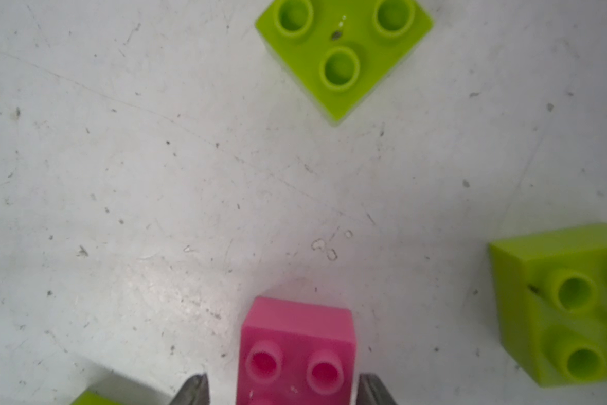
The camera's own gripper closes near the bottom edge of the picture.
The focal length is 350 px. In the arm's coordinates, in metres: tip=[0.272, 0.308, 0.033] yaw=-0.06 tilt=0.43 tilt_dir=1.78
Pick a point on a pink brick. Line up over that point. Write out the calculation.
Pink brick: pixel (297, 354)
Where the gripper would land: (288, 393)
Gap right in the image ≈ 0.002 m
Gap up in the image ≈ 0.012 m
Image right, in the arm's axes = (cos(yaw), sin(yaw)) = (cos(-0.06), sin(-0.06)) = (0.998, -0.060)
Image up, in the arm's axes = (-sin(yaw), cos(yaw)) = (0.060, 0.998)
Move = gap right · image right + gap up · image up = 0.002 · (0.998, -0.060) + 0.012 · (0.060, 0.998) = (0.003, 0.012) m
Goal = tip + move = (0.272, 0.308) + (0.003, 0.012) = (0.275, 0.320) m
Distance to move = √(0.003² + 0.012²) = 0.012 m
Lined up to begin with (within 0.02 m)? 0.012 < 0.02, so yes
